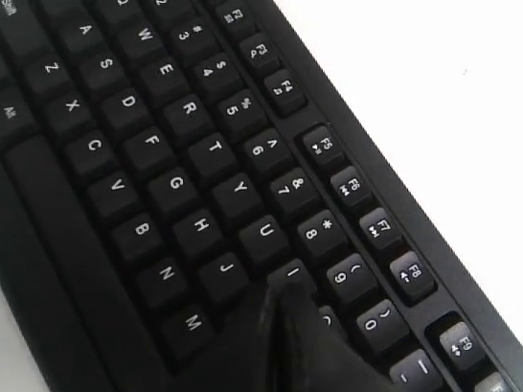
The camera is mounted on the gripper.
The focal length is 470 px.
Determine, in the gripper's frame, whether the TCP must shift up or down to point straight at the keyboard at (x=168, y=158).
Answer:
up
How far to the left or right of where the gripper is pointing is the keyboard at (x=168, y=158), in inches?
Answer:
left 1.5 in
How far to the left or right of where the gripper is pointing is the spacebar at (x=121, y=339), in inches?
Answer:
left 2.0 in
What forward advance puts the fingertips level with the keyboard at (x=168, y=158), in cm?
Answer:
7.0 cm
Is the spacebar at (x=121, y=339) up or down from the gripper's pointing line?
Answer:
down
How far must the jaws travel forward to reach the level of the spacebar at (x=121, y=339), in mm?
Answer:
33 mm
